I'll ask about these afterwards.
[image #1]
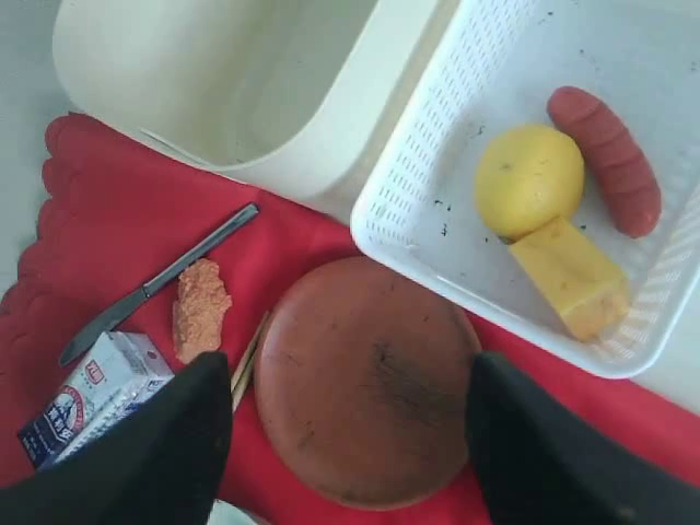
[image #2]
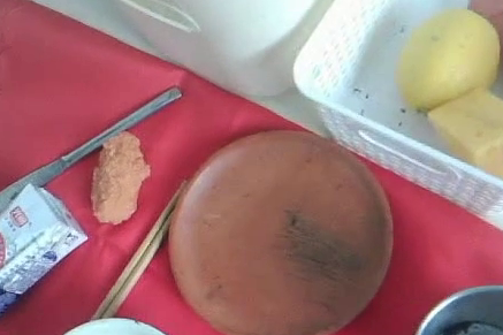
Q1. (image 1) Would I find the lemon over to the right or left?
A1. right

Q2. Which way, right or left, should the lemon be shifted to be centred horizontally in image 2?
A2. left

